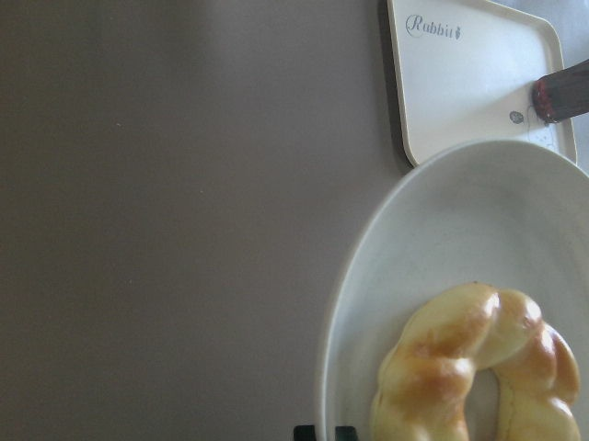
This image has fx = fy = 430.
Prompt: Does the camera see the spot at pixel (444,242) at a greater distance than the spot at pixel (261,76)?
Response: Nope

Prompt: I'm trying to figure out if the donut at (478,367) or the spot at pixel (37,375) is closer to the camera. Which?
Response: The donut at (478,367)

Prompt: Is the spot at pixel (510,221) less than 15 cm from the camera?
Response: Nope

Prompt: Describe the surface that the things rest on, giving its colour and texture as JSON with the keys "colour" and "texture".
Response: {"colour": "grey-brown", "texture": "smooth"}

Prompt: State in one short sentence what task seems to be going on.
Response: The gripper seems to be picking up or placing a piece of bread in a white bowl.

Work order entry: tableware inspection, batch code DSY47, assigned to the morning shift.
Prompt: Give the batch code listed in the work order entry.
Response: DSY47

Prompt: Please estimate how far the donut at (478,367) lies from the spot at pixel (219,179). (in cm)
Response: 23.6 cm

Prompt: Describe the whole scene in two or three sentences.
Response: A ring-shaped, golden-brown piece of bread lies in a white bowl or dish at the lower right. Behind it is a pale rectangular tray with the word "Rabbit" on it, and a dark object with a reddish end reaches over the tray from the right. The rest of the view is mostly a plain grey-brown surface.

